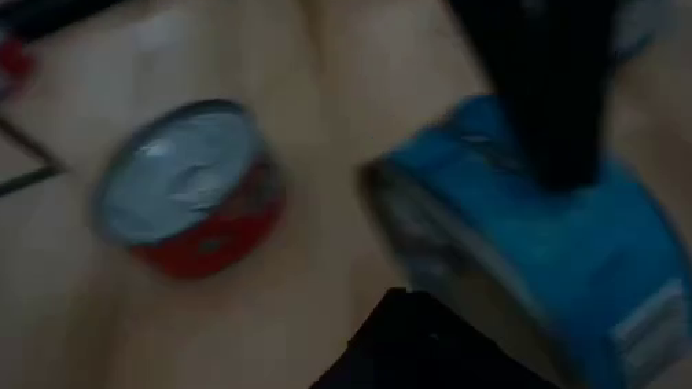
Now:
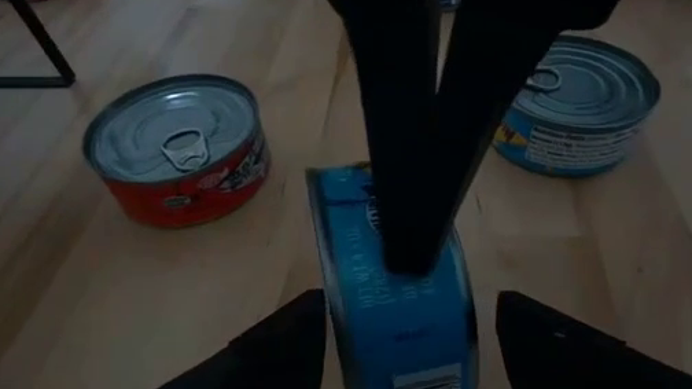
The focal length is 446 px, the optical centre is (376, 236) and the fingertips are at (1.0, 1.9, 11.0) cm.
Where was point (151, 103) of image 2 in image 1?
[148, 153]
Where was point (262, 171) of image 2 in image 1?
[281, 182]
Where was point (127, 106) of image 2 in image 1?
[127, 164]
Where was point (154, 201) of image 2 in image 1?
[188, 250]
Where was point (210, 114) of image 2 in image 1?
[206, 143]
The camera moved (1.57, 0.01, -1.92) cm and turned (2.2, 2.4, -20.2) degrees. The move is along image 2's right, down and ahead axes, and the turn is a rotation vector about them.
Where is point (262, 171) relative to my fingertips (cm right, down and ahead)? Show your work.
In image 1: (281, 182)
Lens distortion: small
Corrected for the turn = (281, 182) rotated by (-2.2, -2.4, 20.2) degrees = (284, 166)
Parallax in x = 284 - 262 = 22 px
Pixels from centre = 284 - 376 = -92 px
Depth = (focal length * move right - pixels from centre * move ahead) / parallax = (446 * 1.57 - (-92) * (-1.92)) / 22 = (700.22 - 176.64) / 22 = 523.58 / 22 = 23.8 cm
Right of the camera = (x - centre x) * depth / focal length = (262 - 376) * 23.8 / 446 = -6.1 cm
Down from the camera = (y - centre y) * depth / focal length = (171 - 236) * 23.8 / 446 = -3.5 cm
Offset = (right, down, depth) - fingertips = (-6.1, -3.5, 23.8) - (1.0, 1.9, 11.0) = (-7.1, -5.4, 12.8) cm
Would the fingertips close on that exact spot? no
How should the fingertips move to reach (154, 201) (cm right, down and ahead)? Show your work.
In image 1: (188, 250)
Lens distortion: small, but the parallax is too slight for a reliable depth
Estimated depth ~ 20.4 cm
Right of the camera = (x - centre x) * depth / focal length = (154 - 376) * 20.4 / 446 = -10.2 cm
Down from the camera = (y - centre y) * depth / focal length = (201 - 236) * 20.4 / 446 = -1.6 cm
Offset = (right, down, depth) - fingertips = (-10.2, -1.6, 20.4) - (1.0, 1.9, 11.0) = (-11.2, -3.5, 9.4) cm
Would the fingertips close on that exact spot? no
